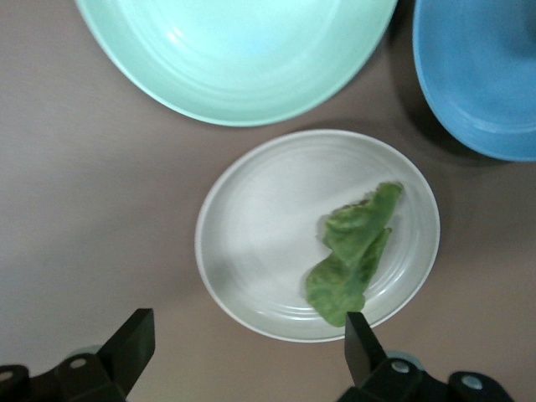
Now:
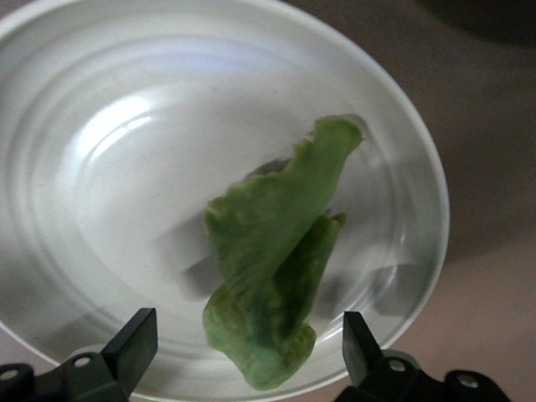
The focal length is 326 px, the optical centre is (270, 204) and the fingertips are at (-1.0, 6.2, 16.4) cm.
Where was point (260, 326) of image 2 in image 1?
[353, 277]
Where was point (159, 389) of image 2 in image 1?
[268, 330]
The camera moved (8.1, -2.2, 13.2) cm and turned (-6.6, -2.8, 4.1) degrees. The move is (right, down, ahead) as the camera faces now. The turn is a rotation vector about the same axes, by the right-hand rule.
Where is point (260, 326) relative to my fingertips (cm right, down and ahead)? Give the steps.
In image 1: (353, 277)
Lens distortion: small
Without the rotation = (353, 277) rotated by (6.6, 2.8, -4.1) degrees = (372, 233)
Disparity in x = 372 − 260 = 112 px
Pixels from centre = 372 − 270 = 102 px
Depth = (focal length × move right − pixels from centre × move ahead) / disparity = (326 × 8.1 − 102 × 13.2) / 112 = (2640.6 − 1346.4) / 112 = 1294.2 / 112 = 11.6 cm
Right of the camera = (x − centre x) × depth / focal length = (260 − 270) × 11.6 / 326 = -0.4 cm
Down from the camera = (y − centre y) × depth / focal length = (326 − 204) × 11.6 / 326 = 4.3 cm
From the fingertips = (right, down, depth) − fingertips = (-0.4, 4.3, 11.6) − (-1.0, 6.2, 16.4) = (0.6, -1.9, -4.8) cm
Would closing now pinch that exact spot? no
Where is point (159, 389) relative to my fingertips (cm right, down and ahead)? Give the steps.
In image 1: (268, 330)
Lens distortion: small
Without the rotation = (268, 330) rotated by (6.6, 2.8, -4.1) degrees = (291, 288)
Disparity in x = 291 − 159 = 132 px
Pixels from centre = 291 − 270 = 21 px
Depth = (focal length × move right − pixels from centre × move ahead) / disparity = (326 × 8.1 − 21 × 13.2) / 132 = (2640.6 − 277.2) / 132 = 2363.4 / 132 = 17.9 cm
Right of the camera ≈ -6.2 cm
Down from the camera ≈ 10.3 cm
From the fingertips = (right, down, depth) − fingertips = (-6.2, 10.3, 17.9) − (-1.0, 6.2, 16.4) = (-5.2, 4.1, 1.5) cm
Would closing now pinch that exact spot? no
